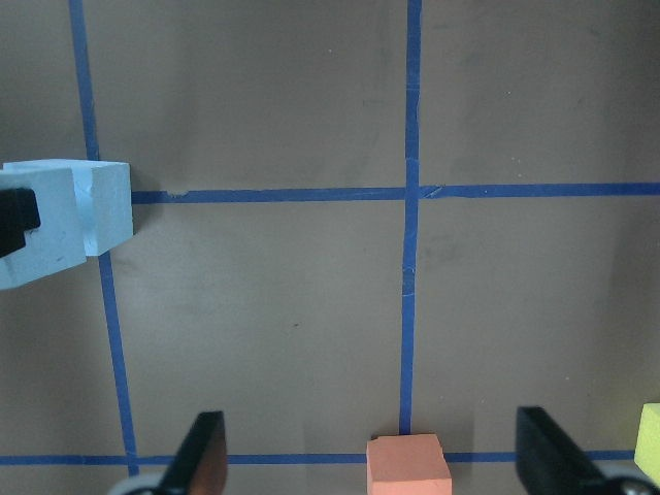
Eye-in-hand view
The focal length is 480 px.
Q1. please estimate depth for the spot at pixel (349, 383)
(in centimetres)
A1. Approximately 41.1 cm.

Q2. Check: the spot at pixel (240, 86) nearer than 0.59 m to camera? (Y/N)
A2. Y

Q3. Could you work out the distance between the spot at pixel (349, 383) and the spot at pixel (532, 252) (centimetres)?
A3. My estimate is 18.6 cm.

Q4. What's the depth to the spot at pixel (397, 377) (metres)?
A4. I'd estimate 0.409 m.

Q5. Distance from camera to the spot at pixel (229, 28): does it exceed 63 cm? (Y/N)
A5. N

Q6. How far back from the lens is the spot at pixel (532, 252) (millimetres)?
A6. The camera is 381 mm from the spot at pixel (532, 252).

